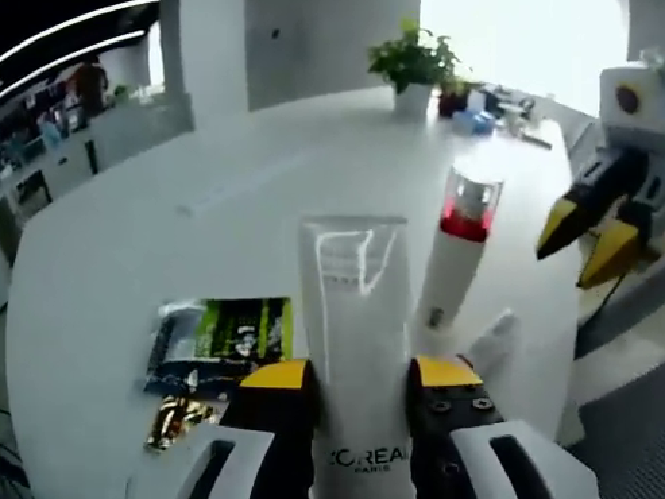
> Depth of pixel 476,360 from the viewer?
199 mm
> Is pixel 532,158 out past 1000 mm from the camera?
No
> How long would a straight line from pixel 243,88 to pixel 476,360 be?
2964 mm
